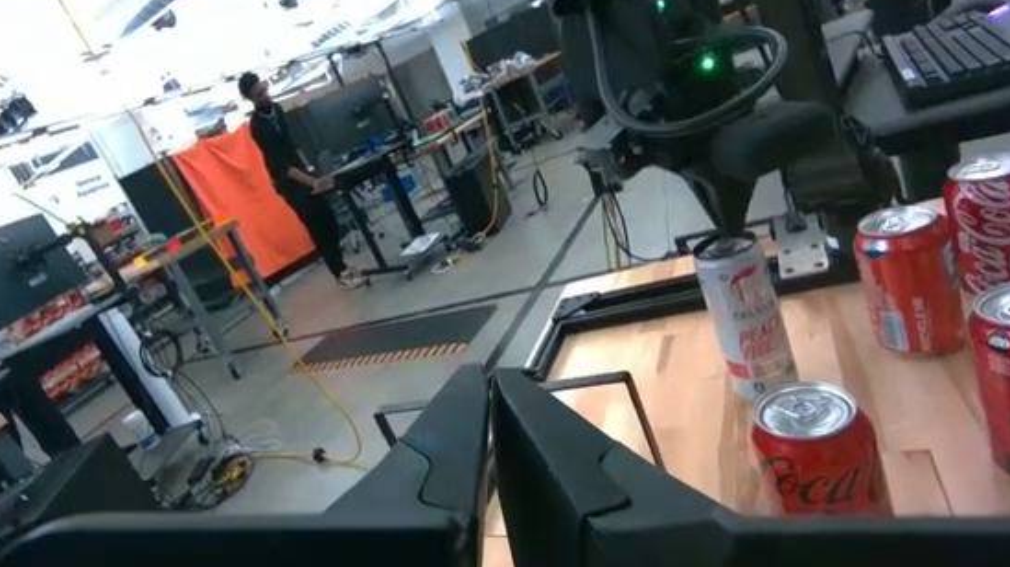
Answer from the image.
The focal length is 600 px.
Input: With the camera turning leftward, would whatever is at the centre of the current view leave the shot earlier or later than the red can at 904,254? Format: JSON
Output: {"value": "later"}
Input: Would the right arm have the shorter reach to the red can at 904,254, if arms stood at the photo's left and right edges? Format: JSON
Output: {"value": "yes"}
